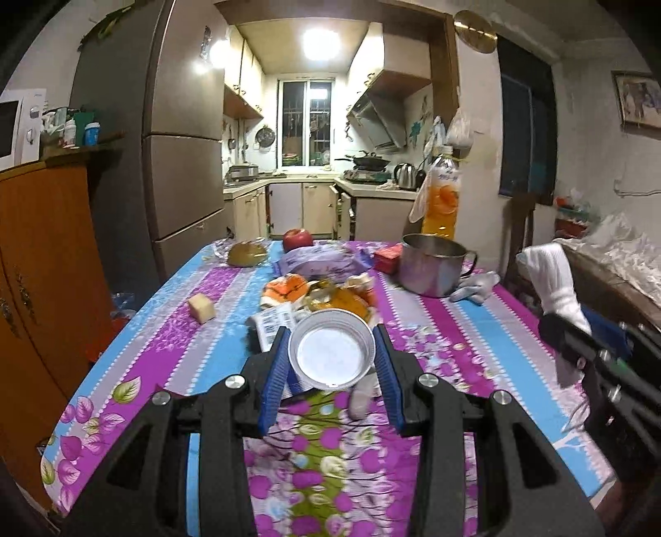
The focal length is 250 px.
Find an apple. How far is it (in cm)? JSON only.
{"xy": [296, 238], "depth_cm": 58.2}
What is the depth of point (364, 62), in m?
1.674
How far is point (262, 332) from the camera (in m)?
0.261
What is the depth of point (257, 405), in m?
0.067
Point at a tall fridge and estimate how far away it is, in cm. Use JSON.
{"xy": [182, 123], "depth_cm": 67.2}
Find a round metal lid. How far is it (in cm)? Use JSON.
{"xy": [331, 357], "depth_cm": 11.7}
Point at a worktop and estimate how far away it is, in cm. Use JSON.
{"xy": [454, 330], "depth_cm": 36.5}
